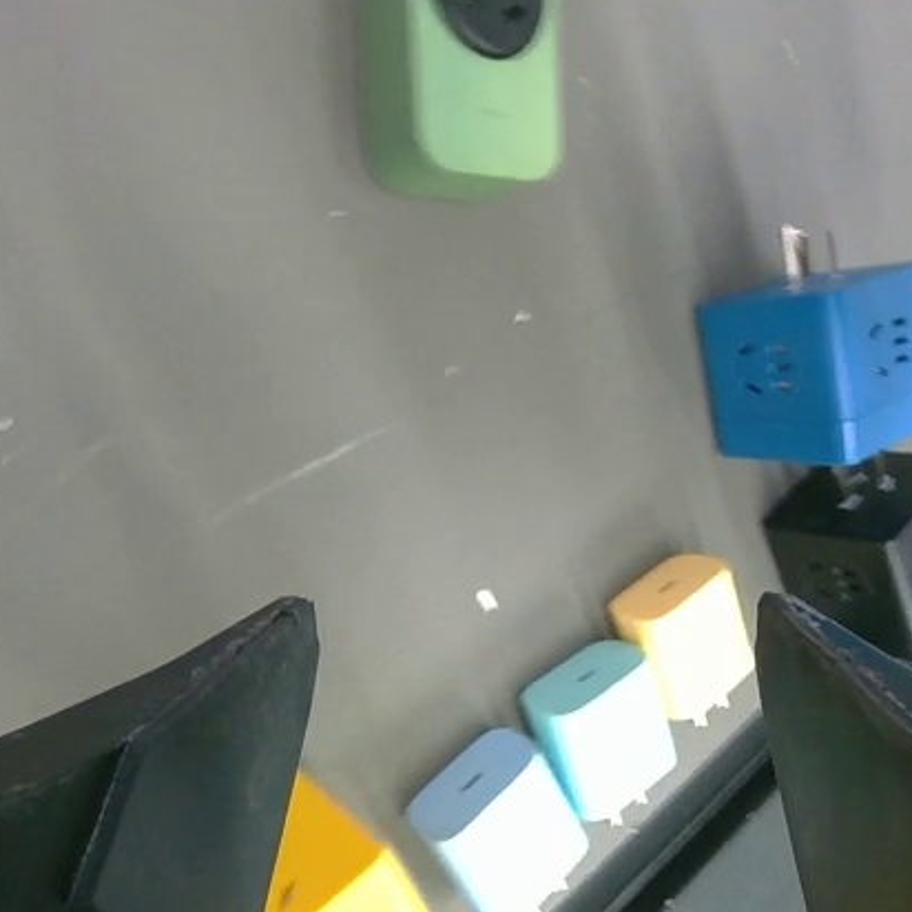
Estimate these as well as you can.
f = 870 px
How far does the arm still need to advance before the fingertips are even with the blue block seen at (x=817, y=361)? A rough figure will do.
14 centimeters
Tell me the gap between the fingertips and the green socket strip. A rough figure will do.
15 centimeters
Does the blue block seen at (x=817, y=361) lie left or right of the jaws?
right
